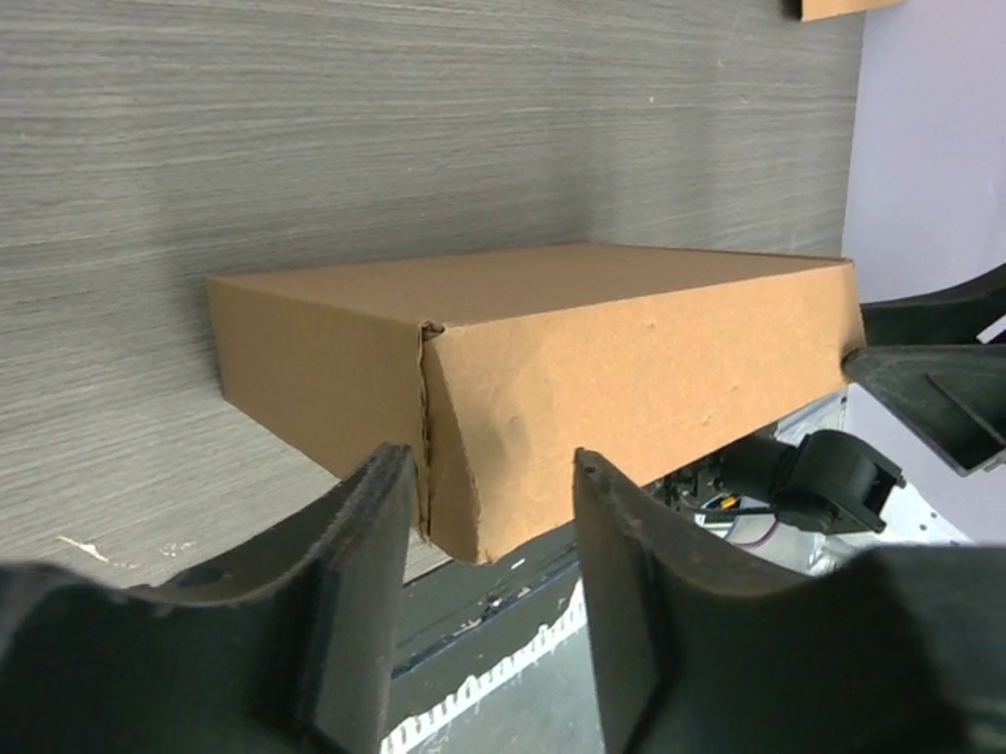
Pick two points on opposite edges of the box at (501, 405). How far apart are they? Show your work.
Physical span ≈ 26.4 cm
Opposite edges: (264, 426), (841, 375)
Span in the image = √((841 − 264)² + (426 − 375)²) = 579 px
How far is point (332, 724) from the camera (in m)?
0.076
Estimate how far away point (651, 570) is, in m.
0.075
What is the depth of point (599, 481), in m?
0.114
